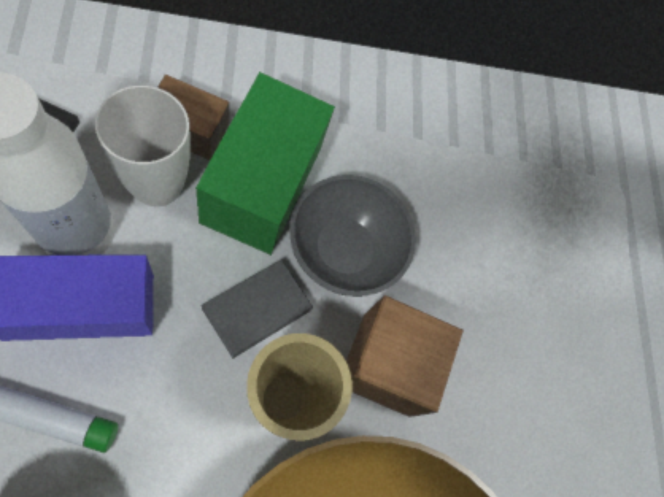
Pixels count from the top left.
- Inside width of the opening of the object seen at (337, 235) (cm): 7.5
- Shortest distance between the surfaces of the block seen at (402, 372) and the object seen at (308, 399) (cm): 0.9
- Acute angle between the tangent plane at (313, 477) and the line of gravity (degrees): 40
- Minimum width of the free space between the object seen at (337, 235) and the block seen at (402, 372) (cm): 0.6
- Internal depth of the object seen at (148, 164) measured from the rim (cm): 6.7
